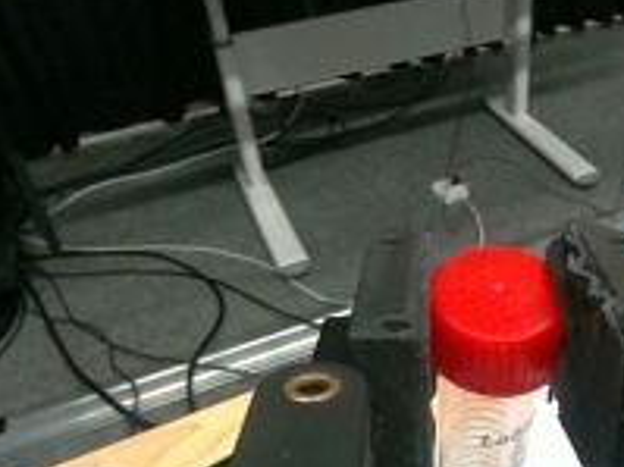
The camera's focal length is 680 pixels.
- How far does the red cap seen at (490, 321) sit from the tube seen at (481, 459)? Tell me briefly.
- roughly 0.03 m
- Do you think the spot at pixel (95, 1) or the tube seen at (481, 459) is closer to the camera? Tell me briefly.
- That's the tube seen at (481, 459).
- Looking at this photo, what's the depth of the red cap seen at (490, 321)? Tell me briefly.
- Roughly 0.08 m from the viewpoint.
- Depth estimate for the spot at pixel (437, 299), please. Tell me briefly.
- Somewhere near 0.09 m.
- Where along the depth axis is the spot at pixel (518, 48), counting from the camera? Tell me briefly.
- The spot at pixel (518, 48) sits about 1.71 m away.
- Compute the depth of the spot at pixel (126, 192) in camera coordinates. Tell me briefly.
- Its depth is about 1.87 m.
